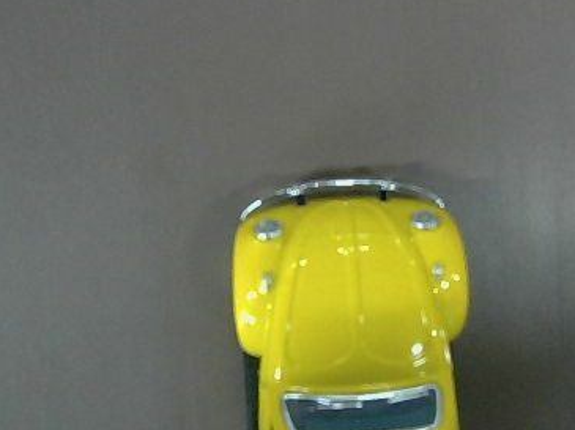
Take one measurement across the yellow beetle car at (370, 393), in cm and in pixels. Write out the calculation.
Actual size ≈ 3.5 cm
Endpoints: (259, 393), (454, 393)
Size in the image = 454 - 259 = 195 px
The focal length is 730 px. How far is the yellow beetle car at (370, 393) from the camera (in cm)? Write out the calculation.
Distance = focal length × actual size / size in the image = 730 × 3.5 / 195 = 13.1 cm
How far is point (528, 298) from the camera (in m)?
0.169
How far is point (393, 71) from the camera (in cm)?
16.1
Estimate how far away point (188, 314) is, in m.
0.166
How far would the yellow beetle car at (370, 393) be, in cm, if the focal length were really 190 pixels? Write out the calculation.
Distance = focal length × actual size / size in the image = 190 × 3.5 / 195 = 3.4 cm
